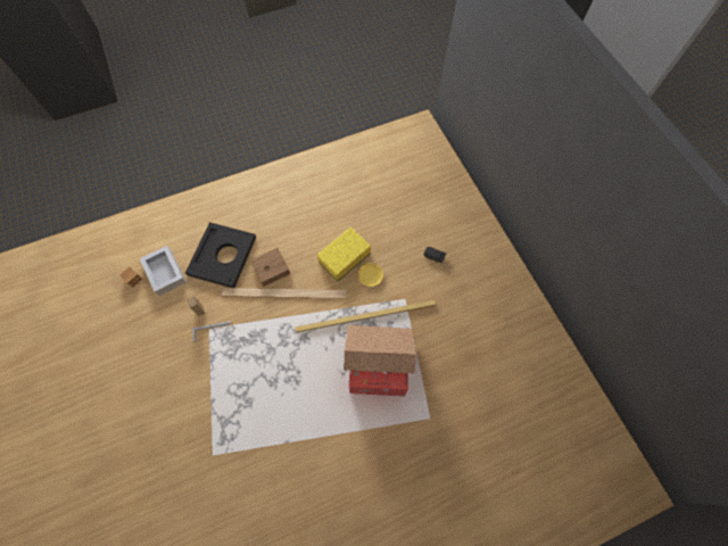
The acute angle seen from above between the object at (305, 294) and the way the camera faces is 89 degrees.
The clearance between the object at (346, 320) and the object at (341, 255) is 8.1 cm.
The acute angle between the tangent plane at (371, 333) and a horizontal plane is 50 degrees.
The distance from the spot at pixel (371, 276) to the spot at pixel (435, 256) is 13.8 cm.
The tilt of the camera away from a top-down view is 24 degrees.
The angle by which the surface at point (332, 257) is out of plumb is 90 degrees.
